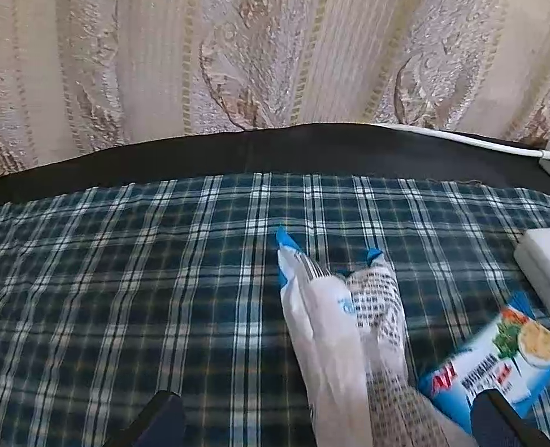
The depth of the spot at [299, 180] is 27.1 centimeters.
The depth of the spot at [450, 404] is 11.6 centimeters.
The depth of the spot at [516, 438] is 5.8 centimeters.
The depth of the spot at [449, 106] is 30.1 centimeters.
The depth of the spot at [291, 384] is 14.9 centimeters.
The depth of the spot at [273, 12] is 24.7 centimeters.
